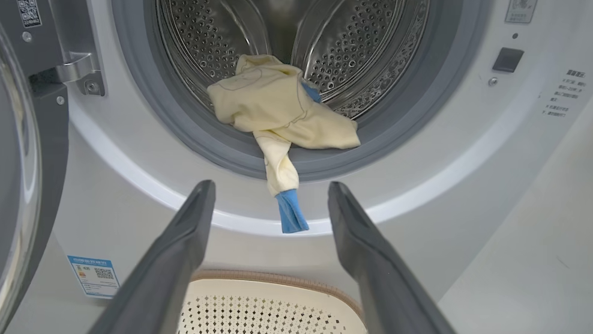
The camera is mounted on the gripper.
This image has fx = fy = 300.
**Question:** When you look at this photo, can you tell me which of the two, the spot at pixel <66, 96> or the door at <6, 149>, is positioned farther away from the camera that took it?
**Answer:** the spot at pixel <66, 96>

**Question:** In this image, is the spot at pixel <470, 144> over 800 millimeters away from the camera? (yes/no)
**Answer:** no

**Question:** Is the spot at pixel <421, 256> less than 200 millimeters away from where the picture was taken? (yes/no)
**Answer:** no

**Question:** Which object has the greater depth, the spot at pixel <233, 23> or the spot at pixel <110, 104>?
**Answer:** the spot at pixel <233, 23>

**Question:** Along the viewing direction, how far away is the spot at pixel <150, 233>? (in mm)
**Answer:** about 368 millimeters

